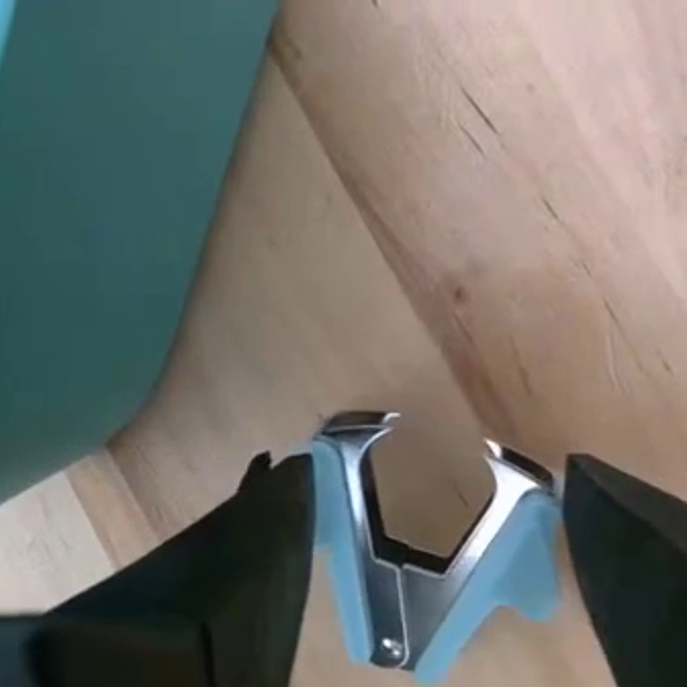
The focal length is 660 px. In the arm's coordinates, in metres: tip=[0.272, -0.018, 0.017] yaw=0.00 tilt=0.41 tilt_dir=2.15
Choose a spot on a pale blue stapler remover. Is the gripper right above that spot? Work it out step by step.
Pale blue stapler remover: at (416, 596)
Going straight down, the gripper lands at: (466, 465)
Error right in the picture ≈ -0.008 m
Error up in the picture ≈ -0.023 m
Picture right, in the arm's axes = (cos(yaw), sin(yaw)) = (cos(0.00), sin(0.00)) = (1.000, 0.000)
Picture up, in the arm's axes = (-sin(yaw), cos(yaw)) = (0.000, 1.000)
Move = error right * picture right + error up * picture up = -0.008 * (1.000, 0.000) + (-0.023) * (0.000, 1.000) = (-0.008, -0.023) m
Target = tip + move = (0.272, -0.018) + (-0.008, -0.023) = (0.264, -0.041) m
Distance to move = sqrt((-0.008)^2 + (-0.023)^2) = 0.024 m
Lined up (within 0.02 m)? 0.024 >= 0.02, so no
